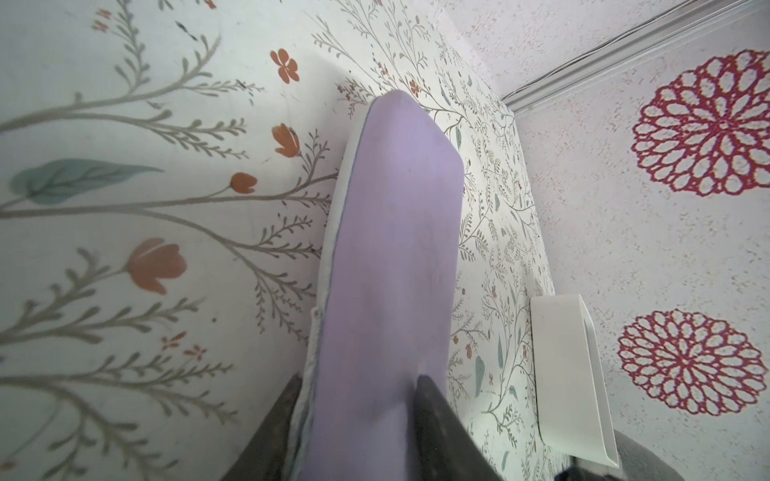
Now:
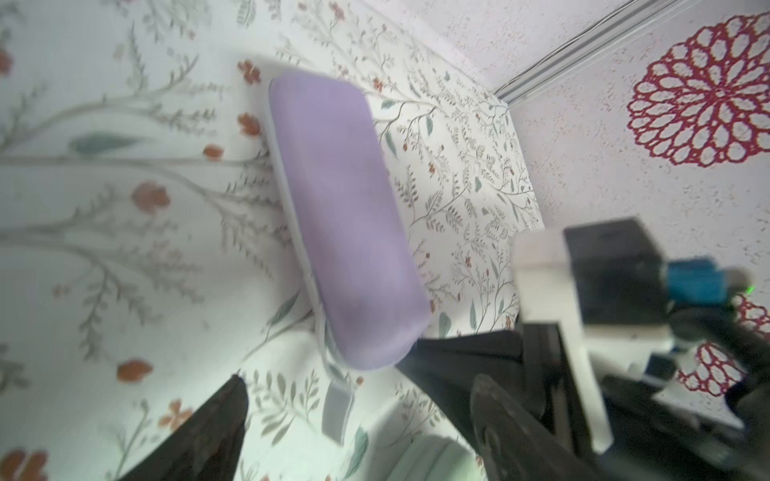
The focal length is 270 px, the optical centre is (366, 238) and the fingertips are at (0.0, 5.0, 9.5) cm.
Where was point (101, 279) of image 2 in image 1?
[74, 426]
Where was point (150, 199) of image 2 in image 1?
[156, 268]
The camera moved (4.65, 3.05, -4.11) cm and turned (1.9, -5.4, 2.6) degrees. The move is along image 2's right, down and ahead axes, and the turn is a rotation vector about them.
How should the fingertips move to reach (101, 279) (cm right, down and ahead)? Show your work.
In image 1: (74, 426)
Lens distortion: small
Corrected for the turn = (74, 426) rotated by (-1.9, 5.4, -2.6) degrees = (127, 434)
Shift in y = 434 - 279 = 155 px
Pixels from centre = 434 - 238 = 196 px
Depth = (focal length * move down - pixels from centre * move ahead) / shift = (270 * 3.05 - 196 * (-4.11)) / 155 = (823.5 - (-805.56)) / 155 = 1629.06 / 155 = 10.5 cm
Right of the camera = (x - centre x) * depth / focal length = (101 - 366) * 10.5 / 270 = -10.3 cm
Down from the camera = (y - centre y) * depth / focal length = (279 - 238) * 10.5 / 270 = 1.6 cm
Offset = (right, down, depth) - fingertips = (-10.3, 1.6, 10.5) - (0.0, 5.0, 9.5) = (-10.3, -3.4, 1.0) cm
Is that point where the fingertips would close? no
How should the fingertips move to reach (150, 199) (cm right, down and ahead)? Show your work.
In image 1: (156, 268)
Lens distortion: small
Corrected for the turn = (156, 268) rotated by (-1.9, 5.4, -2.6) degrees = (195, 283)
Shift in y = 283 - 199 = 84 px
Pixels from centre = 283 - 238 = 45 px
Depth = (focal length * move down - pixels from centre * move ahead) / shift = (270 * 3.05 - 45 * (-4.11)) / 84 = (823.5 - (-184.95)) / 84 = 1008.45 / 84 = 12.0 cm
Right of the camera = (x - centre x) * depth / focal length = (150 - 366) * 12.0 / 270 = -9.6 cm
Down from the camera = (y - centre y) * depth / focal length = (199 - 238) * 12.0 / 270 = -1.7 cm
Offset = (right, down, depth) - fingertips = (-9.6, -1.7, 12.0) - (0.0, 5.0, 9.5) = (-9.6, -6.7, 2.5) cm
Is that point where the fingertips would close? no
